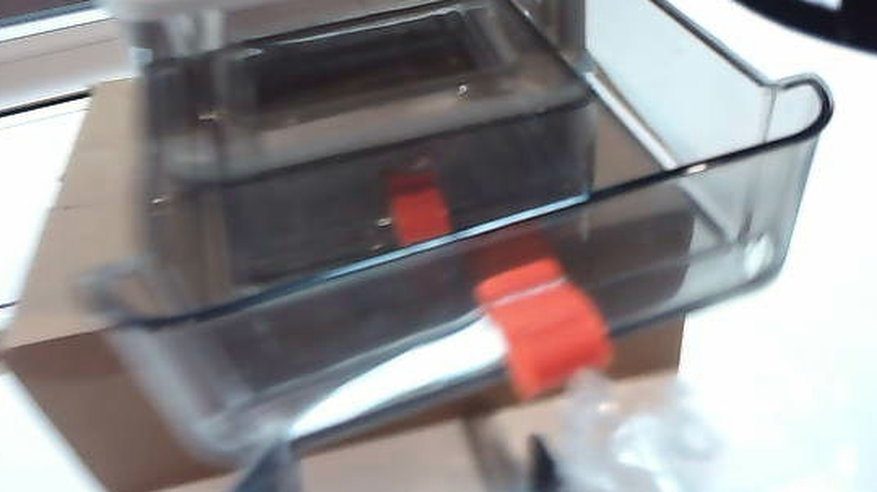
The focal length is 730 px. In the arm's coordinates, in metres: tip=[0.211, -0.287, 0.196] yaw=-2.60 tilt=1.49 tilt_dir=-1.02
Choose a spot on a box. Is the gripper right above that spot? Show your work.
Box: pixel (59, 353)
Going straight down, the gripper lands: below the picture
Error right in the picture ≈ -0.139 m
Error up in the picture ≈ 0.110 m
Picture right, in the arm's axes = (cos(yaw), sin(yaw)) = (cos(-2.60), sin(-2.60)) = (-0.857, -0.516)
Picture up, in the arm's axes = (-sin(yaw), cos(yaw)) = (0.516, -0.857)
Move = error right × picture right + error up × picture up = -0.139 × (-0.857, -0.516) + 0.110 × (0.516, -0.857) = (0.176, -0.023) m
Target = tip + move = (0.211, -0.287) + (0.176, -0.023) = (0.387, -0.310) m
Length of the move = √(0.176² + (-0.023)²) = 0.177 m
Lined up (within 0.02 m)? 0.177 ≥ 0.02, so no
